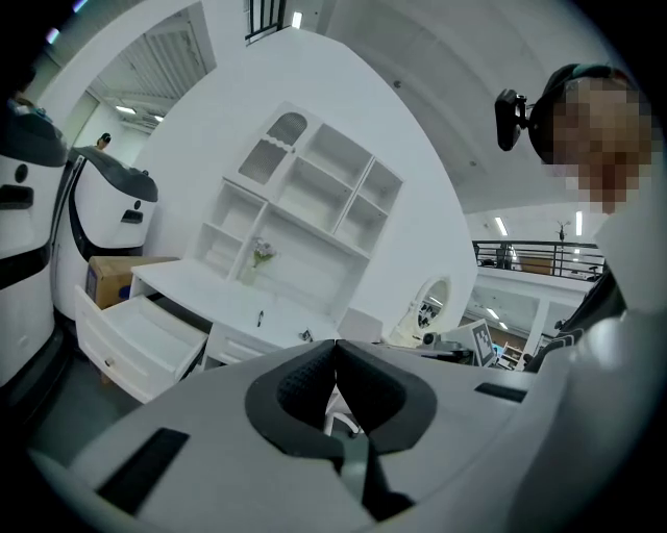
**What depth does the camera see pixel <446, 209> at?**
154 cm

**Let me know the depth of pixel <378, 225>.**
108 cm

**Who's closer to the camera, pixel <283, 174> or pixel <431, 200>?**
pixel <283, 174>

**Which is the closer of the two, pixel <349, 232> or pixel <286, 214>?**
pixel <286, 214>

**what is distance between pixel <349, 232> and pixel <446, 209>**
129 cm

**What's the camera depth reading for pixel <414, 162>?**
136 cm

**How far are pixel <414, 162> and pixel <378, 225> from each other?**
97 cm

